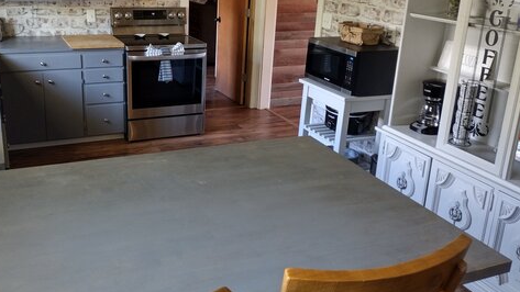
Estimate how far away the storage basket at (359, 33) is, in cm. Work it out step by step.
Opposite edges: (339, 28), (383, 35)
Real span ≈ 33.1 cm
Span in pixels = √((383 − 339)² + (35 − 28)²) = 45 px
Focal length ≈ 550 px
Distance from the camera = focal length × real span / span in pixels = 550 × 33.1 / 45 = 404.6 cm
